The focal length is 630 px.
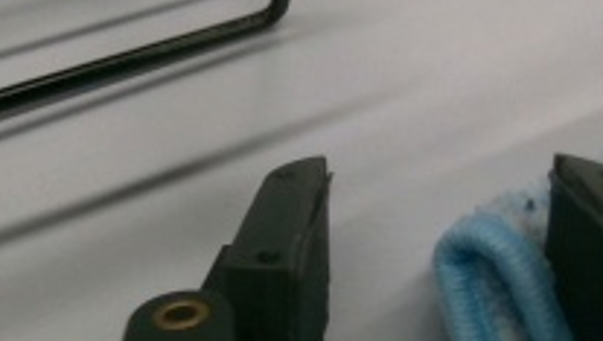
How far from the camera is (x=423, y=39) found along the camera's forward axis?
0.155m

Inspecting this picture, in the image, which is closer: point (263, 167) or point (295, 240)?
point (295, 240)

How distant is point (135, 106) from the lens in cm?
13.8

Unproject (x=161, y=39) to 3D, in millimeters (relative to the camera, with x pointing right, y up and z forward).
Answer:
(-31, 30, 147)

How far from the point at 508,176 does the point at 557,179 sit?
0.162 ft

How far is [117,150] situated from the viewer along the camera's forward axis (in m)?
0.133

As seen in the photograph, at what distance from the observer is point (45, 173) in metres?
0.129

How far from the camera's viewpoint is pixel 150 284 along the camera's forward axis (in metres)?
0.121

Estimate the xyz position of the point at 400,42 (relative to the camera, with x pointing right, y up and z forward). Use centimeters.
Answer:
(2.5, 3.2, 15.4)

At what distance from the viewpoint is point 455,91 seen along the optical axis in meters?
0.149

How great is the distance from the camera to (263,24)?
15.0 centimetres

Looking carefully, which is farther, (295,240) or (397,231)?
(397,231)

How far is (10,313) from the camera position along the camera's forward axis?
4.58 inches

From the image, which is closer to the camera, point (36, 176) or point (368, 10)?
point (36, 176)

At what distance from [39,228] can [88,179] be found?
0.51 inches

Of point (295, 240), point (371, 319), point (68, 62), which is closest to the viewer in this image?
point (295, 240)

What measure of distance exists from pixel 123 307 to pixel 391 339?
0.163 feet

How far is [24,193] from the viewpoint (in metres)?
0.127

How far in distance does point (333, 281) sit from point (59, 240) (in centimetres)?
5.2

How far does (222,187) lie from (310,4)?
5.4 cm

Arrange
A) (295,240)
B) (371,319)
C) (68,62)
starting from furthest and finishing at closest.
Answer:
1. (68,62)
2. (371,319)
3. (295,240)

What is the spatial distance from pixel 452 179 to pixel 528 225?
3.5 cm

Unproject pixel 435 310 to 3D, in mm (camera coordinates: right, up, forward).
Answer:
(27, -28, 123)
